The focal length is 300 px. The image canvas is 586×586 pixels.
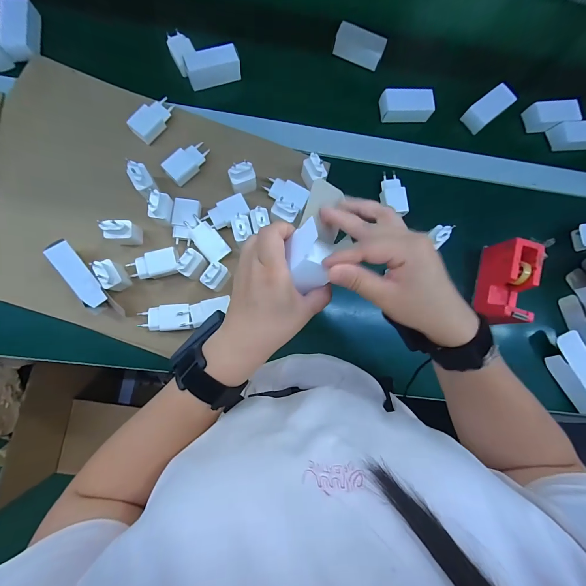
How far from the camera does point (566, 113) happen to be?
572mm

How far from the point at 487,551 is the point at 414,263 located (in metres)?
0.161

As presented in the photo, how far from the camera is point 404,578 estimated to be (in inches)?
5.61

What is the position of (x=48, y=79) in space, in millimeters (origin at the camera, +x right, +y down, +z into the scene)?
(-404, -351, 497)

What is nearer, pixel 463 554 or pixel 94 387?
pixel 463 554

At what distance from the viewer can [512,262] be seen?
46.9 cm

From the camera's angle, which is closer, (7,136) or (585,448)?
(7,136)

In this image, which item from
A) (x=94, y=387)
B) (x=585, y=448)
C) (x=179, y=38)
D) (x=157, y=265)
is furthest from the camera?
(x=94, y=387)

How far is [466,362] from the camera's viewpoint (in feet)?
0.781

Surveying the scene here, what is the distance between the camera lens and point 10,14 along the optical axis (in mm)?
497

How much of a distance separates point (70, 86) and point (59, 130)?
0.250 feet

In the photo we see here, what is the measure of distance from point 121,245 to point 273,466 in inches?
17.76

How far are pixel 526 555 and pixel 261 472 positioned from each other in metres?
0.139

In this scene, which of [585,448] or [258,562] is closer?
[258,562]

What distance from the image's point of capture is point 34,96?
48.9cm

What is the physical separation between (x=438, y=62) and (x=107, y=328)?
1184mm

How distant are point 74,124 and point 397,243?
0.618 metres

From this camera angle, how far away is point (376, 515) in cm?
16.7

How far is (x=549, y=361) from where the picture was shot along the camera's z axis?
1.708 ft

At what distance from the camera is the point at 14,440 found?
672 millimetres

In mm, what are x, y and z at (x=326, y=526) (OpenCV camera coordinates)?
(18, 123, 159)

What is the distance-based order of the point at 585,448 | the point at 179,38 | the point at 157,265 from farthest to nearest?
the point at 585,448 > the point at 179,38 > the point at 157,265

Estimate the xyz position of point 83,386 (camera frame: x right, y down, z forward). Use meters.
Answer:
(-0.602, 0.268, 0.865)
